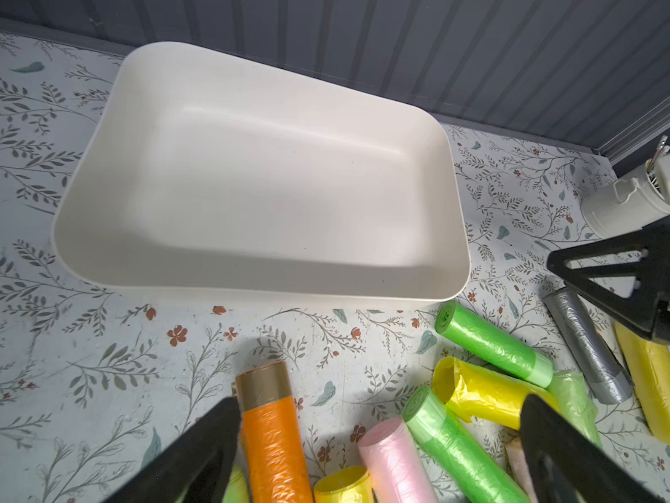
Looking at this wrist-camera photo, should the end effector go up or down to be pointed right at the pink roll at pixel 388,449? Down
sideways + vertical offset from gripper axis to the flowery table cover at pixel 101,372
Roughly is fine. 23 centimetres to the left; 11 centimetres down
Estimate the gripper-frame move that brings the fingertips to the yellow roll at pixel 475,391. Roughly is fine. 10 centimetres to the right; 16 centimetres down; 14 centimetres forward
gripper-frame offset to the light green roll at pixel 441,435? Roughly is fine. 6 centimetres to the right; 18 centimetres down; 10 centimetres forward
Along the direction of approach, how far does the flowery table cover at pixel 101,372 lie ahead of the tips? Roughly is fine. Approximately 11 centimetres
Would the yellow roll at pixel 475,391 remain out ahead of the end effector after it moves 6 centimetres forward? Yes
